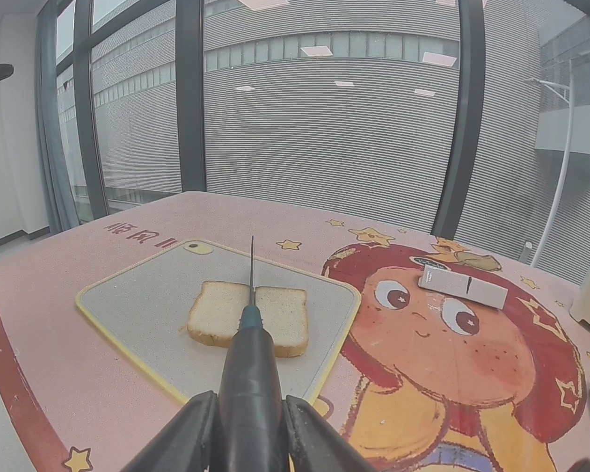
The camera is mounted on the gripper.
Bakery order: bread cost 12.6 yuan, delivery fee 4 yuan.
(1) the bread at column 214, row 314 vs the spot at pixel column 182, row 79, which is further away
Solution: The spot at pixel column 182, row 79.
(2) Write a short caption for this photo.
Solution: Gripper holding a blade over sliced bread
(3) Which is closer to the camera if you compare the spot at pixel column 291, row 184 and the spot at pixel column 61, row 181?
Solution: The spot at pixel column 291, row 184.
(4) Report the depth value at the knife at column 250, row 355.
Solution: 3.9 inches.
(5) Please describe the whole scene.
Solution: A gripper holds a dark-handled tool with a thin blade over sliced bread on a pale board with a yellow edge. The board rests on a pink table decorated with stars and a red-haired cartoon character, with a small white object lying on the artwork. Behind the table, large windows look out on a grey ribbed building.
(6) Report the point-to-point distance between the bread at column 214, row 314 and the spot at pixel column 185, row 341.
Solution: 1.3 inches.
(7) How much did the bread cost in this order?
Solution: The bread cost 12.6 yuan.
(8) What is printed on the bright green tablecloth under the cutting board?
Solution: The table surface is pink rather than bright green, and it shows a cartoon character with red hair.
